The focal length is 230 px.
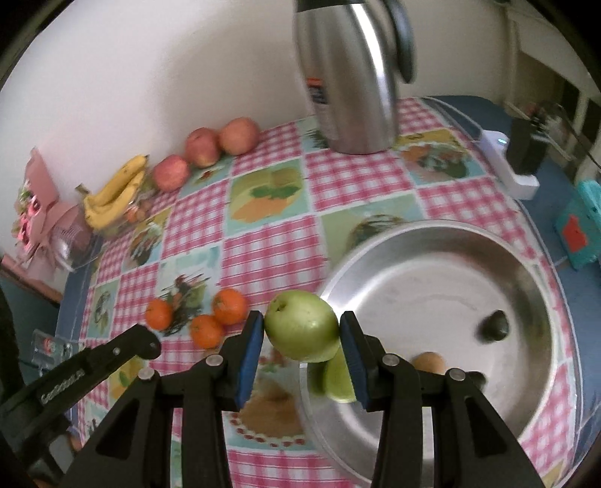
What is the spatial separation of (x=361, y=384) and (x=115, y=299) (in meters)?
0.43

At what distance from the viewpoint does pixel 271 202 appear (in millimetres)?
292

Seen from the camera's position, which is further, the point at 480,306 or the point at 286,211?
the point at 286,211

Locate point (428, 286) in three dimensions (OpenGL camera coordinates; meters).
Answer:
(0.118, -0.026, -0.187)

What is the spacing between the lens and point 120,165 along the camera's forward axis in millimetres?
394

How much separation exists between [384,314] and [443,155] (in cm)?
23.5

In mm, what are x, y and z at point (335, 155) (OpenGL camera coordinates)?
(51, 148, -307)

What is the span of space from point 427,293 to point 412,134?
25.3 centimetres

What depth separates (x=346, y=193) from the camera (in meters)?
0.26

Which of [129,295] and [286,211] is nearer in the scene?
[286,211]

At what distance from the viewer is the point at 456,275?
0.593 feet

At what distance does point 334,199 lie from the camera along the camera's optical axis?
0.26m

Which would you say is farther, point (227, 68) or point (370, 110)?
point (227, 68)

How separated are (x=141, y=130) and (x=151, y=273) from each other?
1.027 ft

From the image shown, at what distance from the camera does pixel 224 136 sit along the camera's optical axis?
1.140 feet

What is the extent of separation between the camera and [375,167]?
0.892ft

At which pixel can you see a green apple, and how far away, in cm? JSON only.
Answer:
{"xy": [302, 325], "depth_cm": 10.9}

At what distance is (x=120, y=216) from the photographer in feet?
1.19
